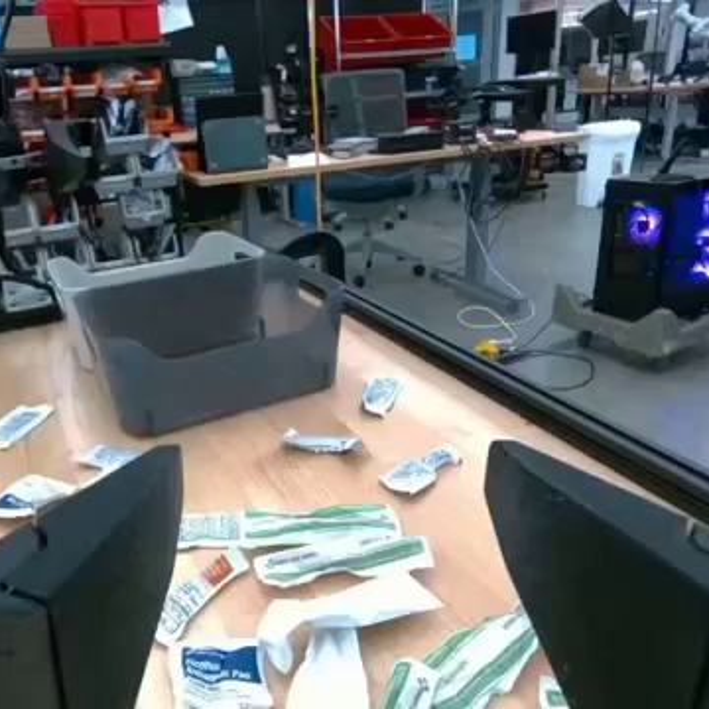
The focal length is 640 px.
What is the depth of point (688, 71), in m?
3.98
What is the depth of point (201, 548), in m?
0.33
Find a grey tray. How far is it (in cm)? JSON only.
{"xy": [182, 316], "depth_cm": 58.1}
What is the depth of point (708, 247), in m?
2.02
